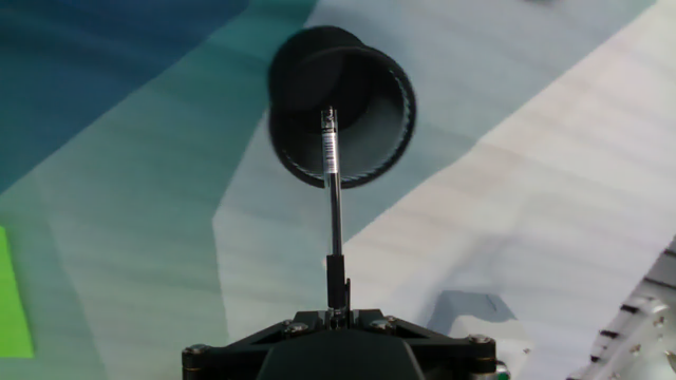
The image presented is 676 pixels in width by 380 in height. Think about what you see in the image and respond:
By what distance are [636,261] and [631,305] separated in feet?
0.217

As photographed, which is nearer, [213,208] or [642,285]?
[213,208]

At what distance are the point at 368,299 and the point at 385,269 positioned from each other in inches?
1.47

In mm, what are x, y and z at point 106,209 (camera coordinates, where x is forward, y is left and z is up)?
(384, 189, -10)

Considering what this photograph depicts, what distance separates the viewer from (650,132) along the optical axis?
0.453 metres

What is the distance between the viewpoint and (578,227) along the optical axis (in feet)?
1.603

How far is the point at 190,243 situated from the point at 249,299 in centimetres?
8.1

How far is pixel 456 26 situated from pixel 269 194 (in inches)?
7.94

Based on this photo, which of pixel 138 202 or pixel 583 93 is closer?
pixel 138 202

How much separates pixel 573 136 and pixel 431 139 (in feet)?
0.448

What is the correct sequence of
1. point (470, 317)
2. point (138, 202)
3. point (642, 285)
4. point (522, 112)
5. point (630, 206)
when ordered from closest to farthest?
1. point (138, 202)
2. point (522, 112)
3. point (470, 317)
4. point (630, 206)
5. point (642, 285)

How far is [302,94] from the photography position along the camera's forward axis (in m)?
0.369

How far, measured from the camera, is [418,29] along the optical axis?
36.6cm

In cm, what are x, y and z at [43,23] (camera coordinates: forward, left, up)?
(31.8, 19.9, 11.6)

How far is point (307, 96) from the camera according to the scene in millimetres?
370

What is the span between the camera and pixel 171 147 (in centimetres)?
37.1

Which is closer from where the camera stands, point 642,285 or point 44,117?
point 44,117

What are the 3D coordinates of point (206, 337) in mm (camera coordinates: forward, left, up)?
(460, 130, -135)

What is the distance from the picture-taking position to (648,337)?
1.898 feet

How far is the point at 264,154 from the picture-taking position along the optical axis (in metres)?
0.388

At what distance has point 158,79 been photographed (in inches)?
13.67

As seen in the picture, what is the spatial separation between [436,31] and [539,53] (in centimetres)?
9.3

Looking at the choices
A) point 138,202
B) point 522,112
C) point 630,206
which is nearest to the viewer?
point 138,202
